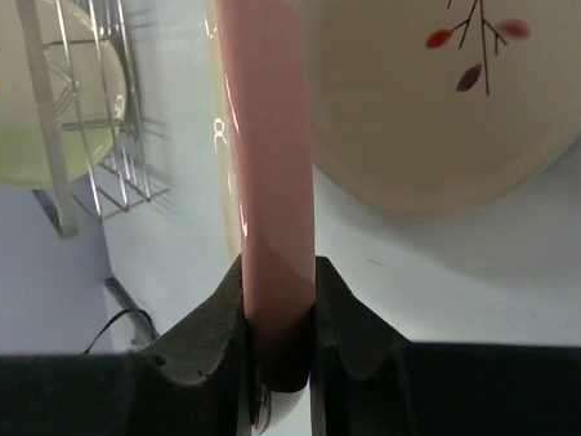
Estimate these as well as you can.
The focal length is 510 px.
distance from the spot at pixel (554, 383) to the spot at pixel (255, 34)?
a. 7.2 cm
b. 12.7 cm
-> a. 7.2 cm
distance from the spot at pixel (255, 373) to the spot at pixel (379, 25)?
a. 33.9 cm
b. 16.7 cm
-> b. 16.7 cm
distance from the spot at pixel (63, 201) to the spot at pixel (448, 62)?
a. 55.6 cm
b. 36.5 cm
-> b. 36.5 cm
